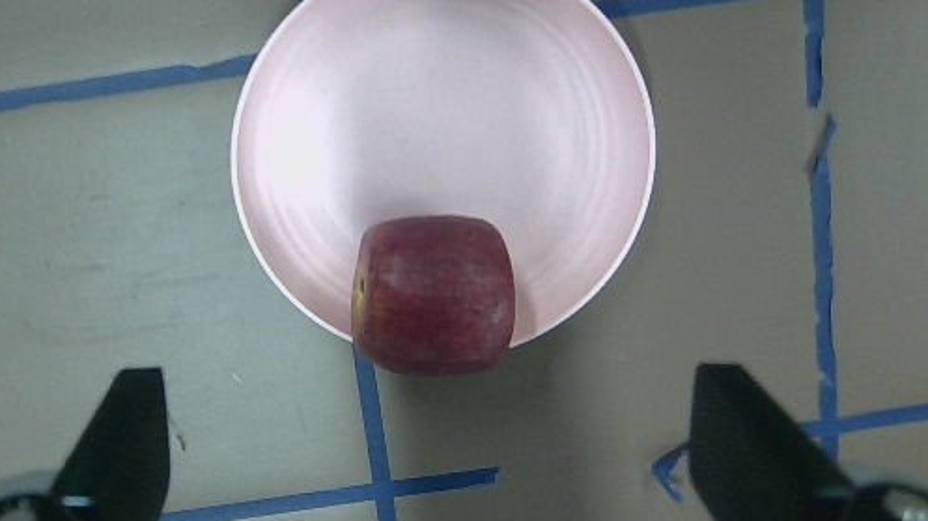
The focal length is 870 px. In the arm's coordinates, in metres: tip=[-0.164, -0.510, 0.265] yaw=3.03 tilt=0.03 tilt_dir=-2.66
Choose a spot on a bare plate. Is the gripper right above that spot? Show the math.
Bare plate: at (447, 77)
Going straight down, the gripper lands at: (385, 151)
Gap right in the picture ≈ 0.030 m
Gap up in the picture ≈ 0.036 m
Picture right, in the arm's axes = (cos(yaw), sin(yaw)) = (cos(3.03), sin(3.03)) = (-0.994, 0.111)
Picture up, in the arm's axes = (-sin(yaw), cos(yaw)) = (-0.111, -0.994)
Move = gap right × picture right + gap up × picture up = 0.030 × (-0.994, 0.111) + 0.036 × (-0.111, -0.994) = (-0.034, -0.032) m
New position = tip + move = (-0.164, -0.510) + (-0.034, -0.032) = (-0.198, -0.542) m
Distance to move = √((-0.034)² + (-0.032)²) = 0.047 m
Lined up (within 0.02 m)? 0.047 ≥ 0.02, so no
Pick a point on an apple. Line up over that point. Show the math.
Apple: at (434, 281)
Going straight down, the gripper lands at: (385, 151)
Gap right in the picture ≈ 0.017 m
Gap up in the picture ≈ -0.043 m
Picture right, in the arm's axes = (cos(yaw), sin(yaw)) = (cos(3.03), sin(3.03)) = (-0.994, 0.111)
Picture up, in the arm's axes = (-sin(yaw), cos(yaw)) = (-0.111, -0.994)
Move = gap right × picture right + gap up × picture up = 0.017 × (-0.994, 0.111) + (-0.043) × (-0.111, -0.994) = (-0.012, 0.045) m
New position = tip + move = (-0.164, -0.510) + (-0.012, 0.045) = (-0.176, -0.465) m
Distance to move = √((-0.012)² + 0.045²) = 0.047 m
Lined up to begin with (within 0.02 m)? 0.047 ≥ 0.02, so no
